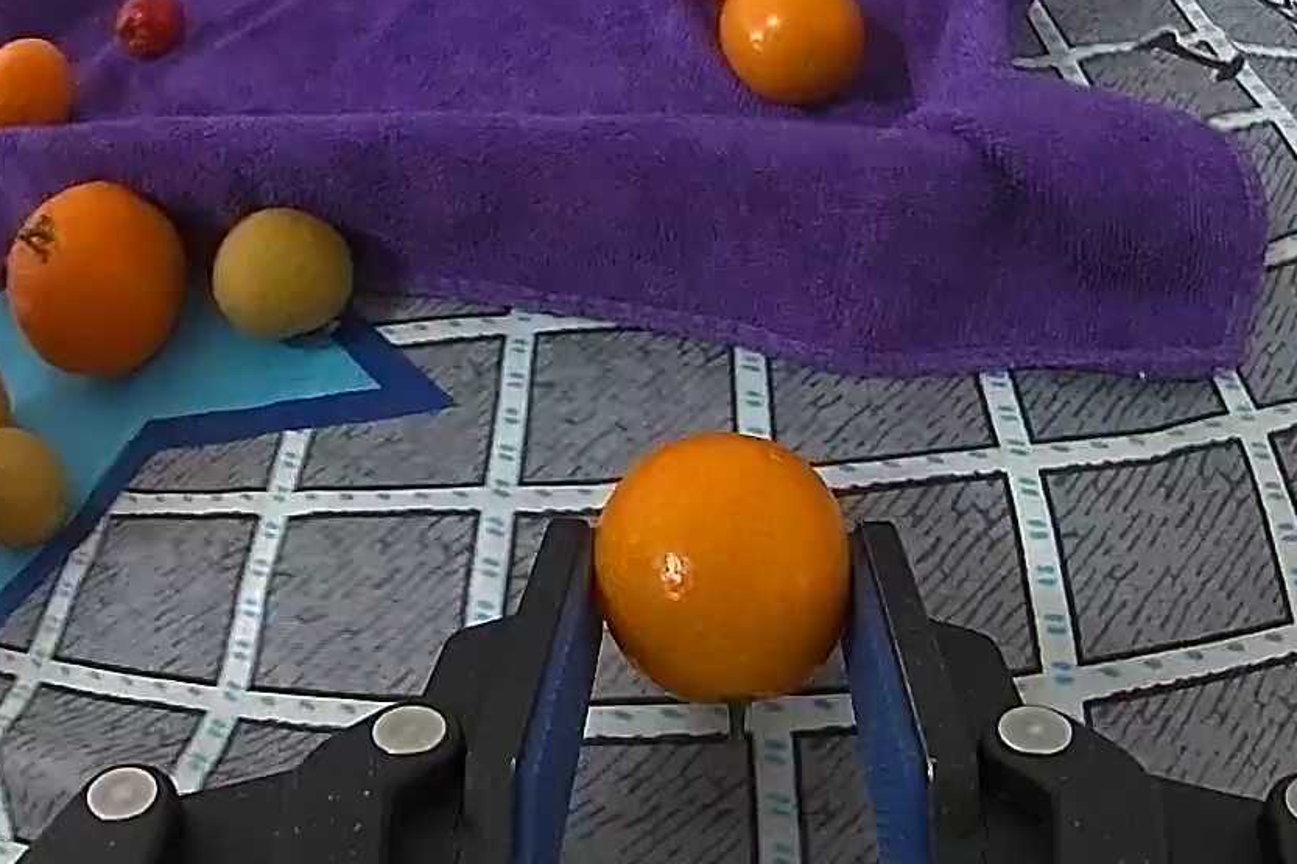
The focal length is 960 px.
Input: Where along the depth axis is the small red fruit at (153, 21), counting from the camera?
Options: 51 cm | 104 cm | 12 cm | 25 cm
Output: 25 cm
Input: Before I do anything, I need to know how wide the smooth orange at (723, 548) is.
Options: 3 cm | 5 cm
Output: 3 cm
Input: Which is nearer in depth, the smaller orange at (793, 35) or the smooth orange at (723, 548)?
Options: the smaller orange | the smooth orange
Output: the smooth orange
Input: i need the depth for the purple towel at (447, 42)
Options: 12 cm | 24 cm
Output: 24 cm
